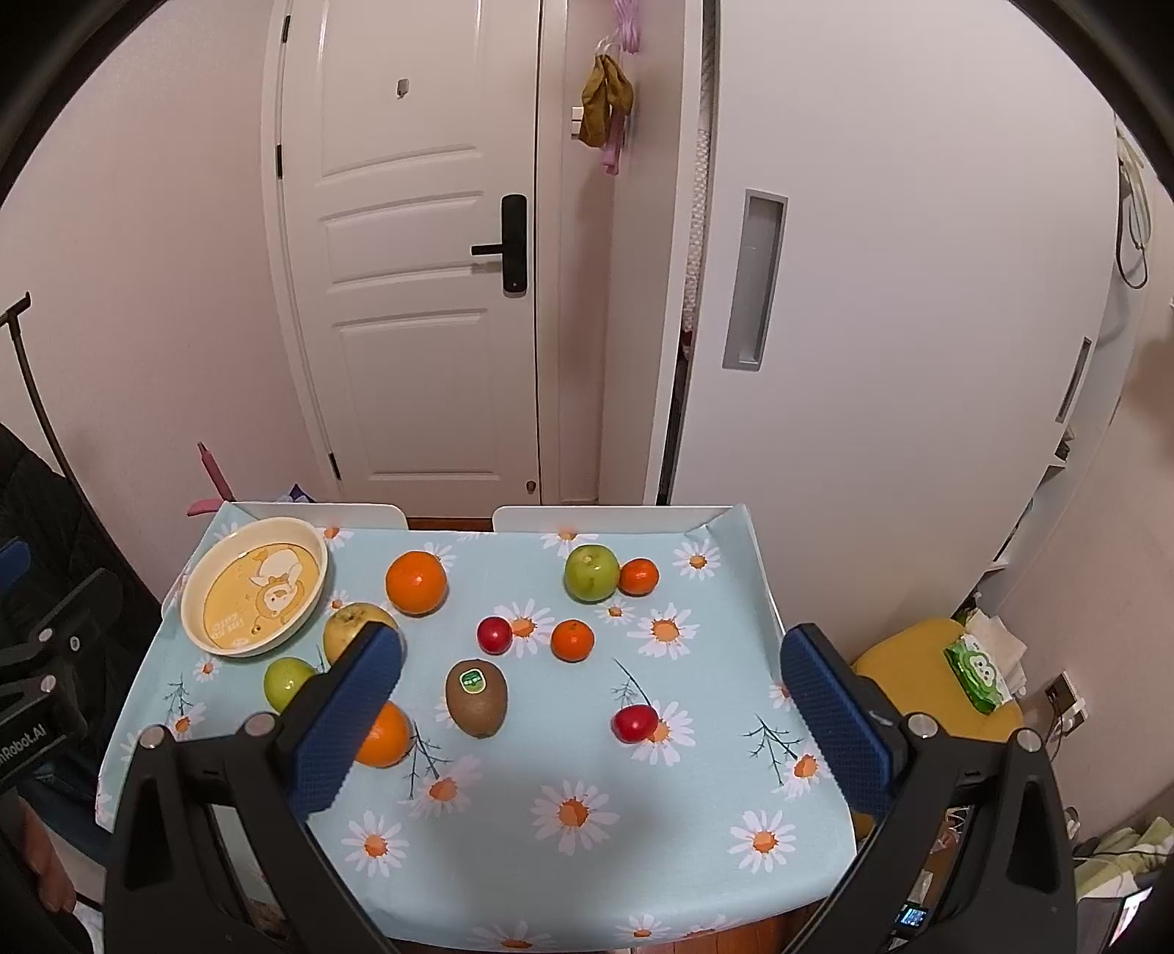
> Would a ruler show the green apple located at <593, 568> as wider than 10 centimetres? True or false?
false
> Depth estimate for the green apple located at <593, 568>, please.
40.8 centimetres
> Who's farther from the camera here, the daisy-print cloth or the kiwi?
the kiwi
